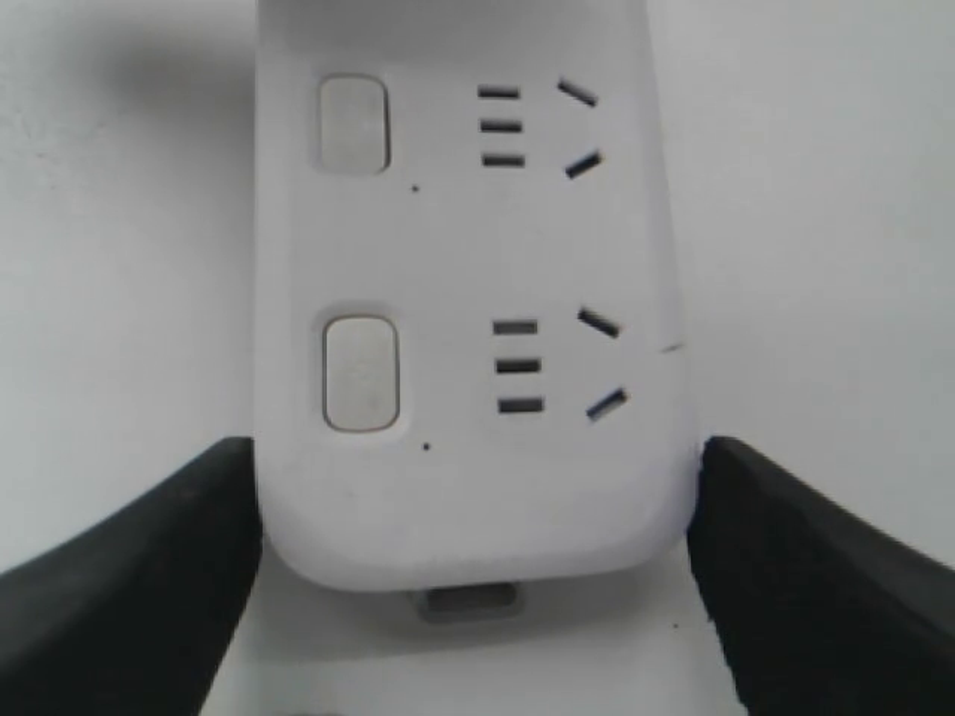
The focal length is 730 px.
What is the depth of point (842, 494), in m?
0.15
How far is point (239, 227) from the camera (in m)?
0.15
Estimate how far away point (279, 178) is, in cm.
11.8
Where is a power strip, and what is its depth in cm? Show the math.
Position in the image: (475, 409)
Opposite edges: (258, 295), (678, 295)
Size in pixels = 678 - 258 = 420 px
Physical size: about 6.8 cm
Distance = focal length * physical size / size in pixels = 730 * 6.8 / 420 = 11.8 cm
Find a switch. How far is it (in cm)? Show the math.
Position in the image: (360, 343)
Opposite edges: (361, 316), (361, 431)
Size in pixels = 431 - 316 = 115 px
Physical size: about 1.7 cm
Distance = focal length * physical size / size in pixels = 730 * 1.7 / 115 = 10.8 cm
